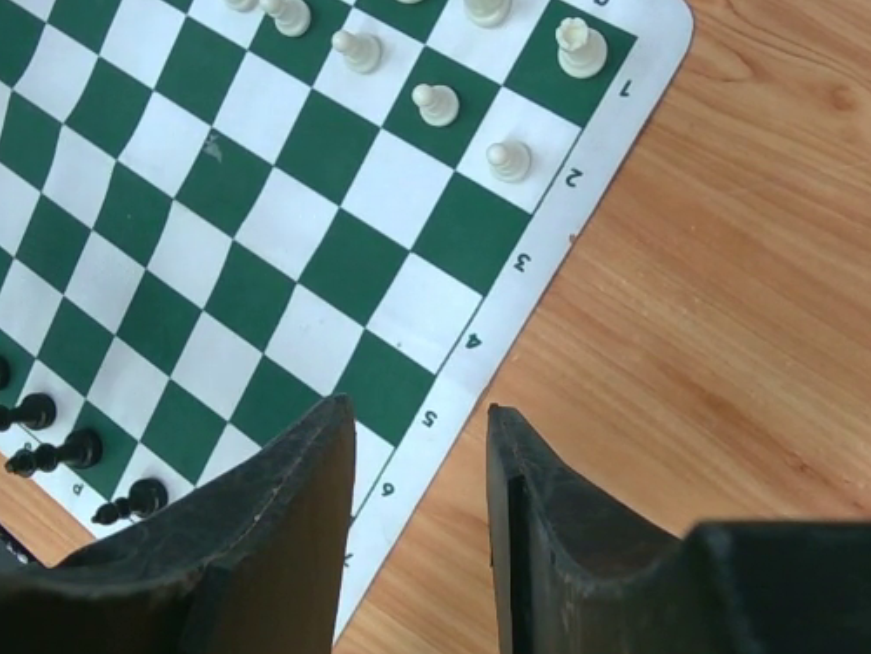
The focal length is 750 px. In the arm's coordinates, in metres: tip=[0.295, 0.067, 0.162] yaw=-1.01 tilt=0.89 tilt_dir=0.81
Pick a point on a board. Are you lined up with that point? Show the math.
Board: at (239, 190)
Spot straight below the gripper: (548, 362)
Offset right in the image ≈ -0.137 m
Offset up in the image ≈ 0.074 m
Image right, in the arm's axes = (cos(yaw), sin(yaw)) = (cos(-1.01), sin(-1.01)) = (0.532, -0.847)
Image up, in the arm's axes = (-sin(yaw), cos(yaw)) = (0.847, 0.532)
Move = offset right · image right + offset up · image up = -0.137 · (0.532, -0.847) + 0.074 · (0.847, 0.532) = (-0.010, 0.155) m
Goal = tip + move = (0.295, 0.067) + (-0.010, 0.155) = (0.285, 0.222) m
Length of the move = √((-0.010)² + 0.155²) = 0.155 m
Lined up (within 0.02 m)? 0.155 ≥ 0.02, so no
